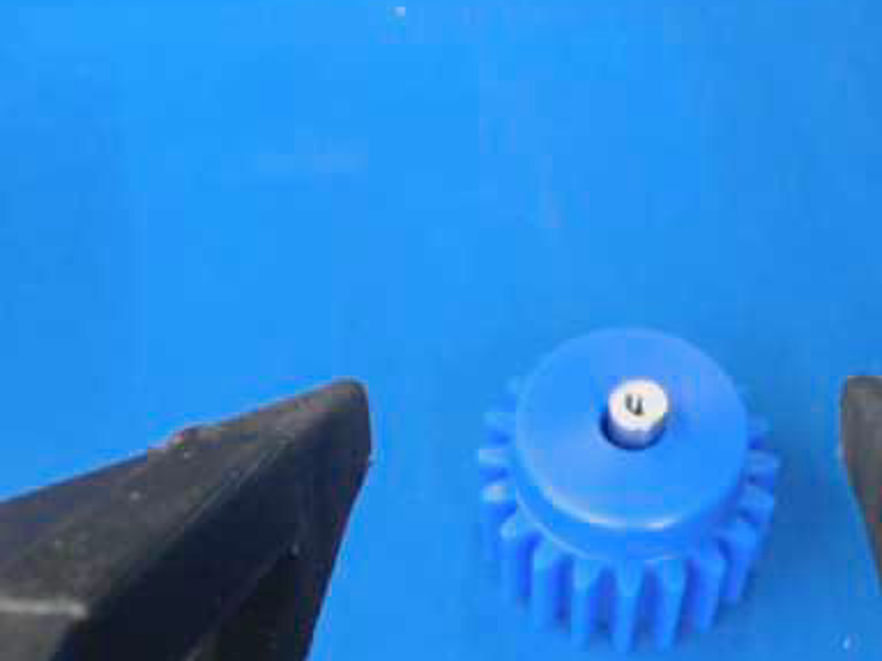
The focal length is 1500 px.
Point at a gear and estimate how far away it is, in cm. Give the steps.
Position in the image: (629, 466)
Endpoints: (628, 330), (628, 648)
Span in pixels = 648 - 330 = 318 px
Actual span: about 6.8 cm
Distance = focal length * actual span / span in pixels = 1500 * 6.8 / 318 = 32.1 cm
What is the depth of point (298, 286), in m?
0.376
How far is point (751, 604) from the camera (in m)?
0.333
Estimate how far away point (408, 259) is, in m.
0.383
